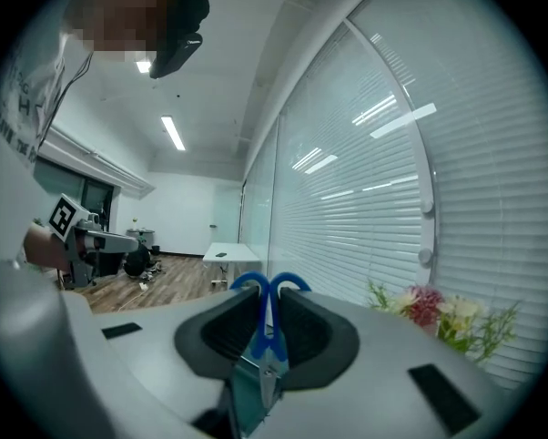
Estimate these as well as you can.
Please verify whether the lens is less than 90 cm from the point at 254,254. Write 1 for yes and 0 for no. 0
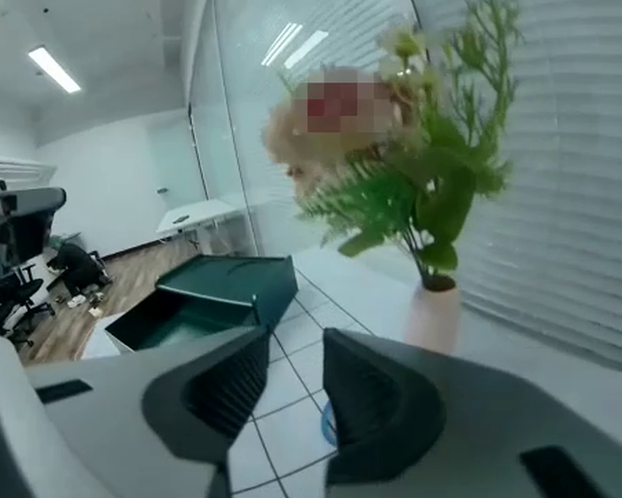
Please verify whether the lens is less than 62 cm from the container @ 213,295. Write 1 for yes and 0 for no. 1
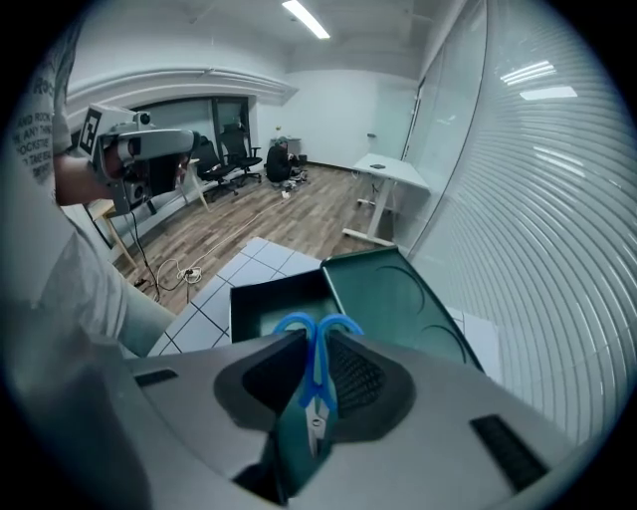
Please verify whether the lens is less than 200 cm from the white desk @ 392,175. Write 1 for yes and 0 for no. 1
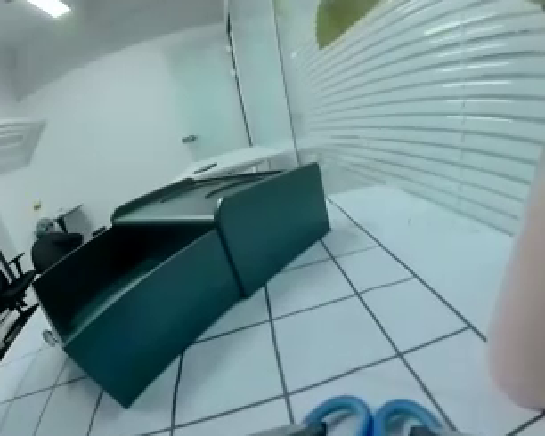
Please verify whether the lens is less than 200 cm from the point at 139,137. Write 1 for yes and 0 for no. 0
